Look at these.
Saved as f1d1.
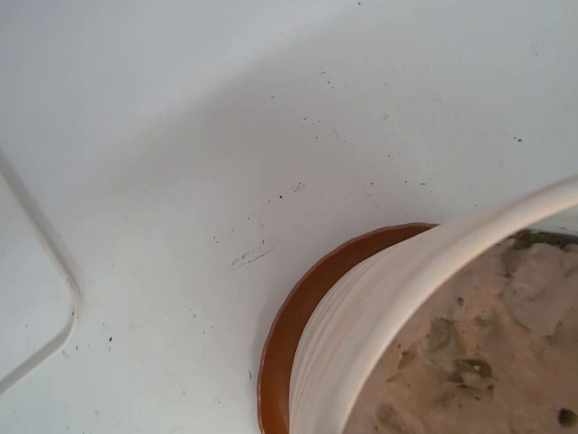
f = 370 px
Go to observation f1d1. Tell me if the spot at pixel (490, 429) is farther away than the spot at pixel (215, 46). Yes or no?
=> No.
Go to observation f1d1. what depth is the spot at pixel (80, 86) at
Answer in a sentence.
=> The spot at pixel (80, 86) sits about 0.268 meters away.
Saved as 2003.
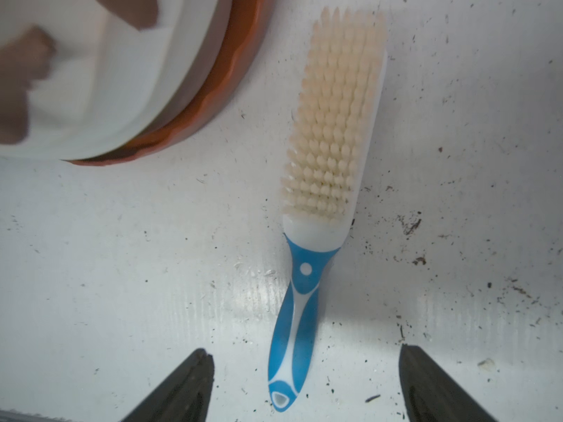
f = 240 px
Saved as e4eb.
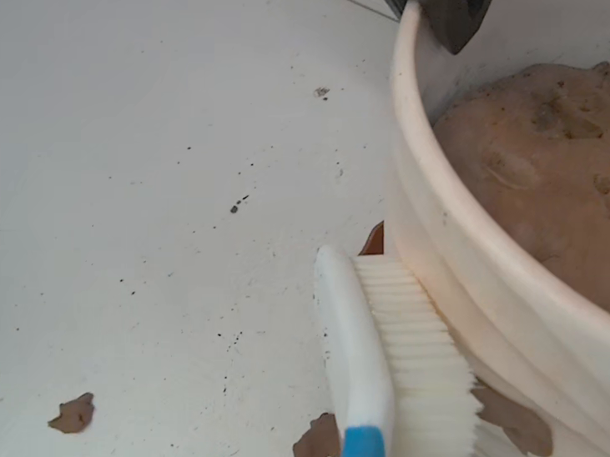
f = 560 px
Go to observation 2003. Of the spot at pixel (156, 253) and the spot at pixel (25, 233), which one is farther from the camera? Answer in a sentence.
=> I think the spot at pixel (25, 233).
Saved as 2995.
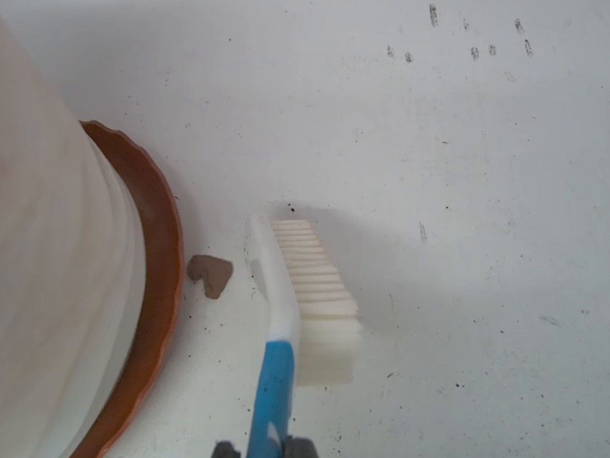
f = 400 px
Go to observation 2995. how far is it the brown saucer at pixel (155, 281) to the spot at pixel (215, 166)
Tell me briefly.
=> Straight line: 0.079 meters.
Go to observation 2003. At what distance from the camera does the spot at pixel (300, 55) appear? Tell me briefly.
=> 0.122 meters or so.
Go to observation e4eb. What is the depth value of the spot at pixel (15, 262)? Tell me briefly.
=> Around 0.331 meters.
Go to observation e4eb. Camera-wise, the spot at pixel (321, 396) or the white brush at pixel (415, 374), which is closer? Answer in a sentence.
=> The white brush at pixel (415, 374) is in front.
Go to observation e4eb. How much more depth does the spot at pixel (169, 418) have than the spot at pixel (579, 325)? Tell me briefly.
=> About 0.170 meters further away.
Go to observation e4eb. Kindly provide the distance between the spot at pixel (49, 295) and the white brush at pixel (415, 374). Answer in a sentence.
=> They're about 0.262 meters apart.
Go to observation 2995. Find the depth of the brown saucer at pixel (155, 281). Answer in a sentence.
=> That's 0.186 meters.
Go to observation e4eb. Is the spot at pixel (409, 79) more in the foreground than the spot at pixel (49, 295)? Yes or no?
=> Yes.
